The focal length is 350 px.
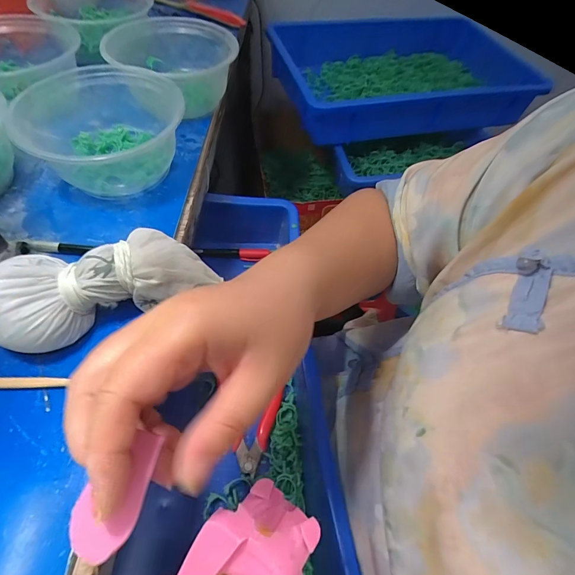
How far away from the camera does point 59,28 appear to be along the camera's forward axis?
0.39 meters

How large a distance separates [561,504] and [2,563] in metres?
0.27

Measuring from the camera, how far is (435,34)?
71.7cm

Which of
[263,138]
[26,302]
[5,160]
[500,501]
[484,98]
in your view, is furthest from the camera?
[263,138]

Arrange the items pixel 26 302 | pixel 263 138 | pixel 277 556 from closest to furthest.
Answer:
1. pixel 277 556
2. pixel 26 302
3. pixel 263 138

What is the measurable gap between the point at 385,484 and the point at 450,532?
5.4cm

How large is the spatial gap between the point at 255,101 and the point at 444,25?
419mm

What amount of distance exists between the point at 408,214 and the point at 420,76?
0.56m

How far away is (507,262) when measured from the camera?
203 millimetres

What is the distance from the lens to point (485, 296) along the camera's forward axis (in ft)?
0.68

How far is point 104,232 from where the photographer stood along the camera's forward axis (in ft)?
0.97

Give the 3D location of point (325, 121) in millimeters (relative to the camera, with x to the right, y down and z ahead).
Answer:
(57, -248, 527)

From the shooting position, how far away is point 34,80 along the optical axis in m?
0.33

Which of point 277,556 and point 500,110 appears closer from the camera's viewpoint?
point 277,556

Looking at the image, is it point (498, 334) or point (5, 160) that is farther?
point (5, 160)

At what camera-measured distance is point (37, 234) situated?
11.37 inches

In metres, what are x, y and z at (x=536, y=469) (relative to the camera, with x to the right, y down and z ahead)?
(0.121, 0.088, 0.170)

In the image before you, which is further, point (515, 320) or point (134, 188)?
point (134, 188)

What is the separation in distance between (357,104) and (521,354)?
44.4 cm

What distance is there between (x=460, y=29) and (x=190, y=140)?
2.202 ft

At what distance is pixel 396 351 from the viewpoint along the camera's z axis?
35.4 cm

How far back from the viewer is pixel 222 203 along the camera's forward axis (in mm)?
420

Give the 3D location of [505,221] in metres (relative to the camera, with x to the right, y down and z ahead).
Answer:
(0.134, -0.041, 0.215)
